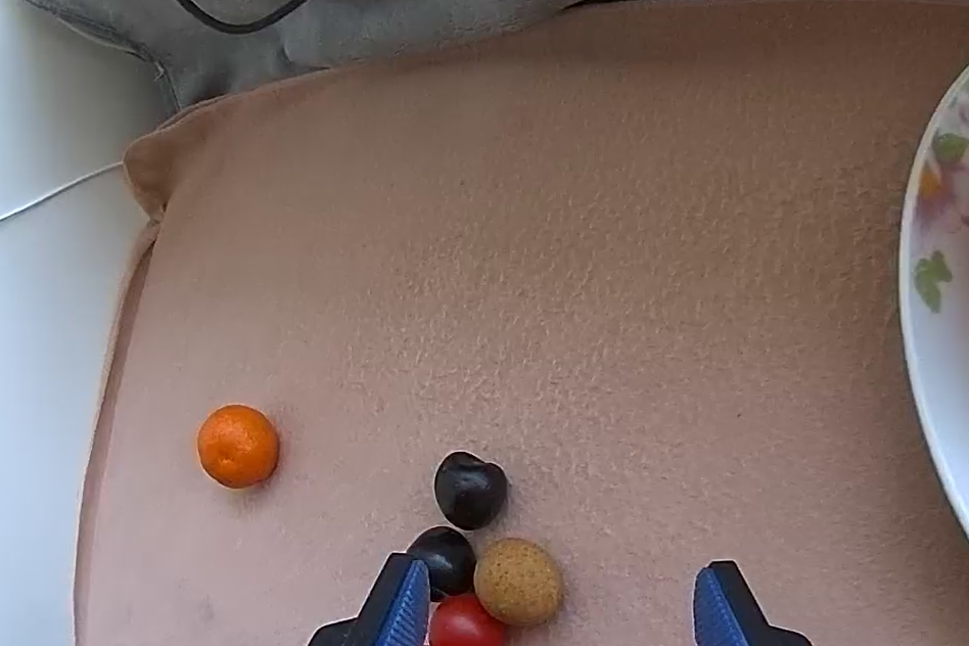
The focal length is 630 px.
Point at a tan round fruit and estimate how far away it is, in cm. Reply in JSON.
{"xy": [518, 577], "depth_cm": 17.2}
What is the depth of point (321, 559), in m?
0.23
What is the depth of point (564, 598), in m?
0.18
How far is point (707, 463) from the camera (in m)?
0.17
